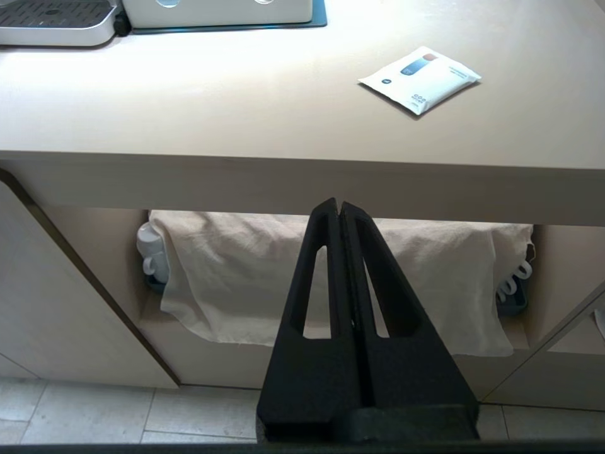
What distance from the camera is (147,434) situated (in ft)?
3.598

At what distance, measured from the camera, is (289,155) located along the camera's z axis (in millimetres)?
442

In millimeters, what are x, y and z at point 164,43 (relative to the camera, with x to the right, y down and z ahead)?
(-198, -263, 600)

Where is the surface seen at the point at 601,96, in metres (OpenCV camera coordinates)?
(0.359, -0.157, 0.497)

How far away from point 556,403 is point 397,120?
0.994 m

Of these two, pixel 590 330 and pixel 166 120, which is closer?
pixel 166 120

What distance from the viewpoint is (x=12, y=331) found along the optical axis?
885 millimetres

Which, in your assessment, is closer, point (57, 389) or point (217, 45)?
point (217, 45)

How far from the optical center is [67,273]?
65.7 cm

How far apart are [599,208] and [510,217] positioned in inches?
3.77

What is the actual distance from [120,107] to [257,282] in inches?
17.12

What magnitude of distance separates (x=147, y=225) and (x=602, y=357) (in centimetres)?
92.6

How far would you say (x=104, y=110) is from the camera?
19.77 inches

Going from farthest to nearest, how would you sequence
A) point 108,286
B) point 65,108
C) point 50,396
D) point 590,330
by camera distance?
1. point 50,396
2. point 590,330
3. point 108,286
4. point 65,108

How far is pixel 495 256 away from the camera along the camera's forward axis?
0.734 m

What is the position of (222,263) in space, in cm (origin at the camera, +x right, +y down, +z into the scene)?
(-15.7, 7.3, 81.3)

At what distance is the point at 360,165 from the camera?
439 millimetres

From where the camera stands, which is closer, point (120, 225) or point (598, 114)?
point (598, 114)

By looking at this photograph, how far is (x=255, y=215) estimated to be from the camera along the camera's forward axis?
793 mm

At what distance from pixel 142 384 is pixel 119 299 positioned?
0.457 meters

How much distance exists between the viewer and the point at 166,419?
111.7cm

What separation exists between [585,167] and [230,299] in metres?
0.643

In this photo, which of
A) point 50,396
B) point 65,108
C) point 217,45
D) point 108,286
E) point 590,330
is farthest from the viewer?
point 50,396
